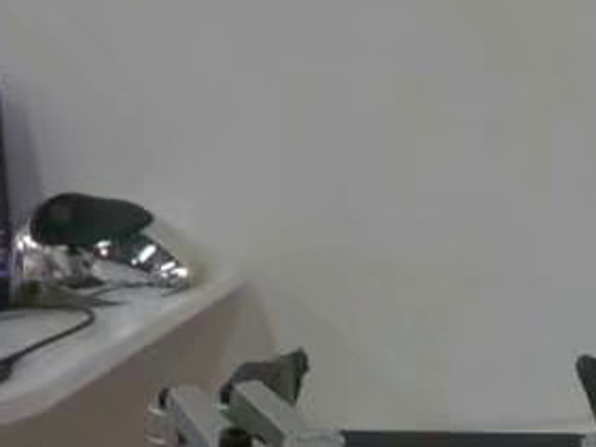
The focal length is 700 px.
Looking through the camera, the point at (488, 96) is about 682 millimeters away.
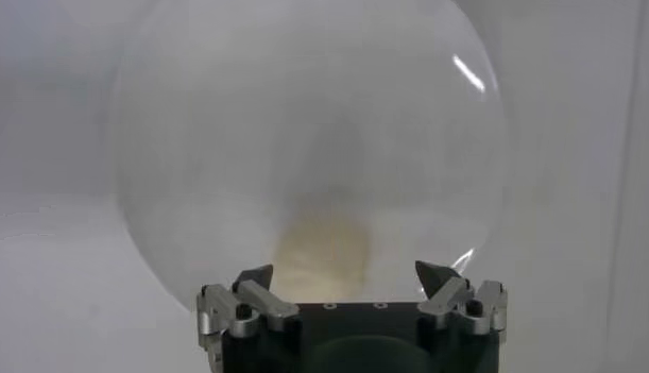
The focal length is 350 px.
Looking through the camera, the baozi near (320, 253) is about 299 millimeters away.
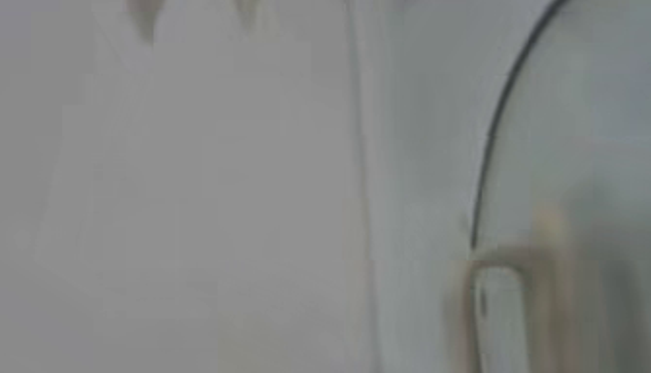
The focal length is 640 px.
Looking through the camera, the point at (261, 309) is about 639 millimeters away.
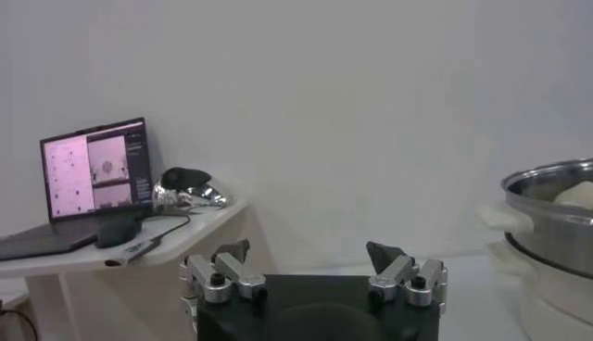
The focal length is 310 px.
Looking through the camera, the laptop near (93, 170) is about 837 millimeters away.
